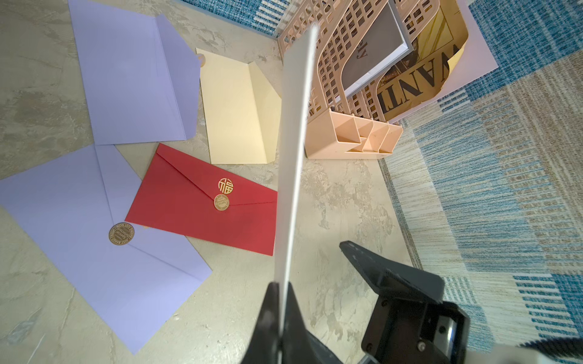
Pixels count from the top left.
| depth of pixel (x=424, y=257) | 63.5 centimeters |
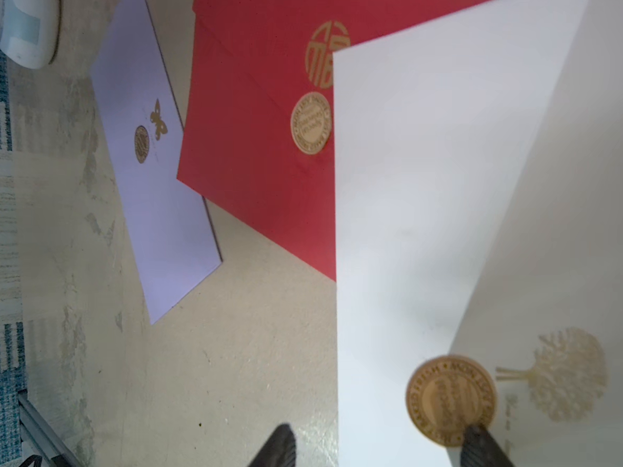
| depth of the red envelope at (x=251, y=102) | 20.0 centimeters |
